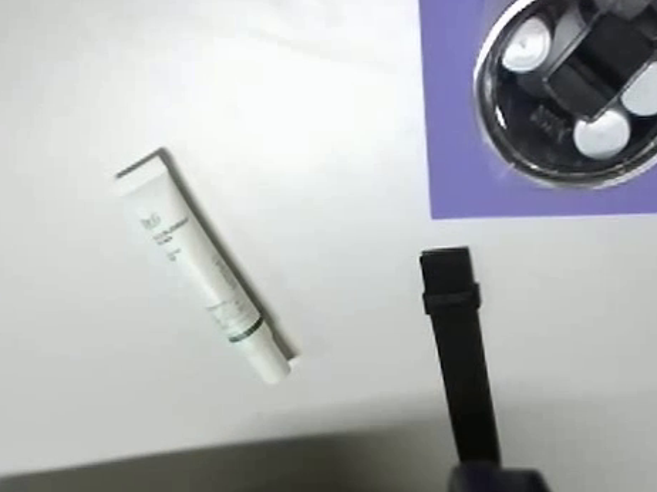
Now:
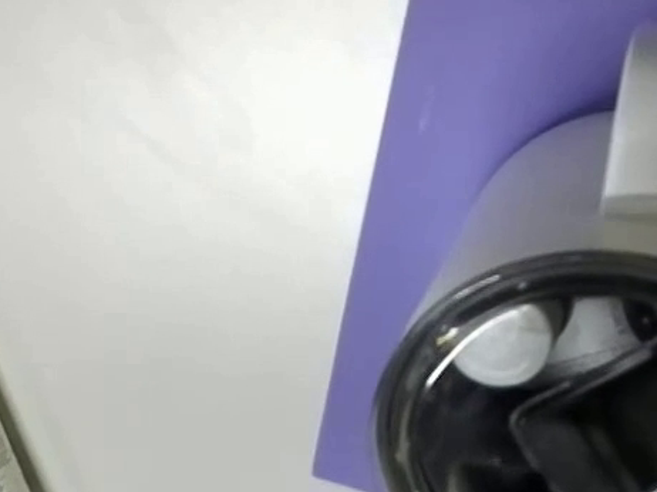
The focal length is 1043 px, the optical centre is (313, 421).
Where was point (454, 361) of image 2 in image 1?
[504, 65]
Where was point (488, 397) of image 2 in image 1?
[527, 77]
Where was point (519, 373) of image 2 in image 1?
[538, 59]
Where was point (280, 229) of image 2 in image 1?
[372, 65]
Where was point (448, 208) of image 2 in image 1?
[468, 14]
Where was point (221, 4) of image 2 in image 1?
out of view
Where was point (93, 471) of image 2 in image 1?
[290, 275]
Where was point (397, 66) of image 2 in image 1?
out of view
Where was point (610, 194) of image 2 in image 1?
out of view
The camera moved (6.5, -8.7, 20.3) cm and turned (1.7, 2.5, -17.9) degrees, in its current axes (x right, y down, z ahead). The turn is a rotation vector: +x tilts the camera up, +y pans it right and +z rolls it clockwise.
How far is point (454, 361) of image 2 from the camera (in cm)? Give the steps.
Match in image 1: (504, 65)
Lens distortion: small
With the camera's turn undone = (504, 65) rotated by (-1.7, -2.5, 17.9) degrees = (550, 169)
Parallax in y = 169 − 361 = -192 px
Pixels from centre = 169 − 421 = -252 px
Depth = (focal length × move down − pixels from centre × move ahead) / parallax = (1043 × (-8.7) − (-252) × 20.3) / (-192) = (-9074.1 − (-5115.6)) / (-192) = -3958.5 / (-192) = 20.6 cm
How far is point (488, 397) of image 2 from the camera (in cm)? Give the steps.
Match in image 1: (527, 77)
Lens distortion: small
With the camera's turn undone = (527, 77) rotated by (-1.7, -2.5, 17.9) degrees = (568, 187)
Parallax in y = 187 − 397 = -210 px
Pixels from centre = 187 − 421 = -234 px
Depth = (focal length × move down − pixels from centre × move ahead) / parallax = (1043 × (-8.7) − (-234) × 20.3) / (-210) = (-9074.1 − (-4750.2)) / (-210) = -4323.9 / (-210) = 20.6 cm
